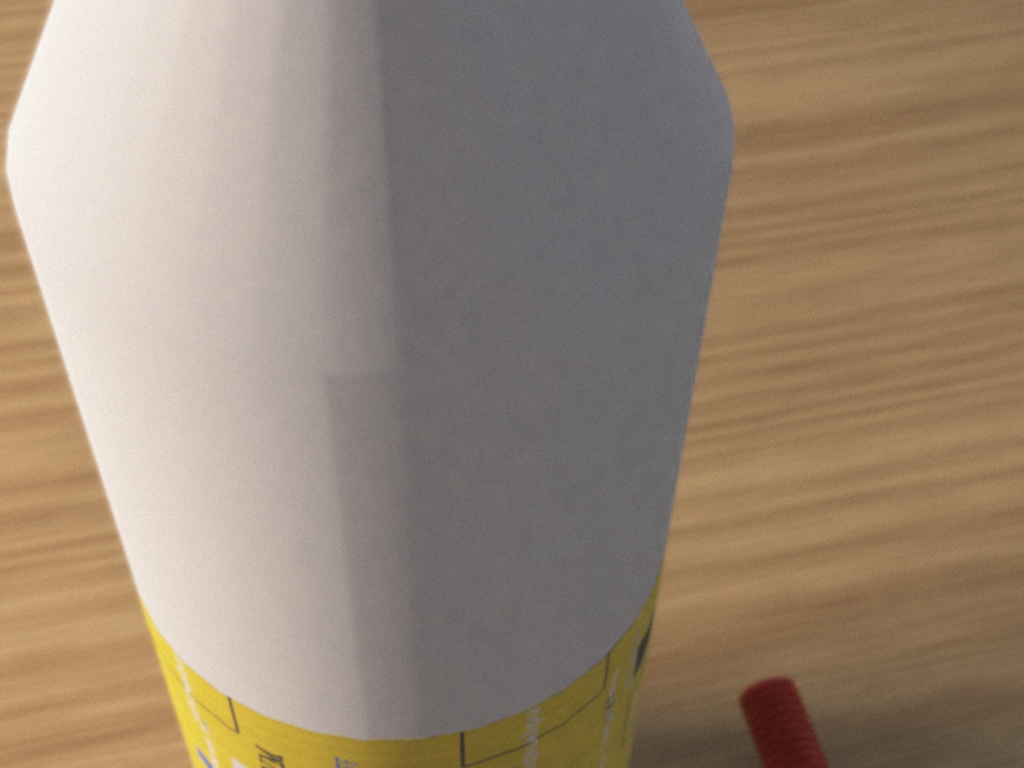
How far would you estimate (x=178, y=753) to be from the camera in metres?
0.365

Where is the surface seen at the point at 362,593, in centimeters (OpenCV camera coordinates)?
(-1.8, 2.6, 17.2)

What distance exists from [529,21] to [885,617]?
0.984 ft

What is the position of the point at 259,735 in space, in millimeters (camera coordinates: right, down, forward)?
(-38, 52, 208)

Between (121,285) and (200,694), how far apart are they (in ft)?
0.288

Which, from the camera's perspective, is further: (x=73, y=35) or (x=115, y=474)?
(x=115, y=474)

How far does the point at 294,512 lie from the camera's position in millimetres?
161

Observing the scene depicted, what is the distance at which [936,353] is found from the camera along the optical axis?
18.40 inches

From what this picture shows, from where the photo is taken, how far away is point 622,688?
0.745 ft

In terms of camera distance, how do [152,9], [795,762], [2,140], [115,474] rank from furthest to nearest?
[2,140], [795,762], [115,474], [152,9]

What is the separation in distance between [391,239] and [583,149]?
0.072 feet

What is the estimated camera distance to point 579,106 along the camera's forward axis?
0.462 ft

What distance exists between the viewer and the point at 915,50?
0.585m

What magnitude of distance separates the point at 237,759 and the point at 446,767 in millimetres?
36

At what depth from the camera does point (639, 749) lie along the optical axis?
0.368 meters

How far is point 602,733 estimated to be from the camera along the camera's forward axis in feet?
0.757

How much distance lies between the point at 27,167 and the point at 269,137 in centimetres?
3.7

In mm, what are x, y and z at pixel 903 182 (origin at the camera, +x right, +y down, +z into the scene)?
(148, -76, 527)

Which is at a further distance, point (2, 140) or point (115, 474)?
point (2, 140)

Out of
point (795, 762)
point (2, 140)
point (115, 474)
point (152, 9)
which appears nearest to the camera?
point (152, 9)

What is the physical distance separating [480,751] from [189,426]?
7.8 cm

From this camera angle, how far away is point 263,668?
0.191 meters

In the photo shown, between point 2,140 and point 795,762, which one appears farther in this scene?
point 2,140
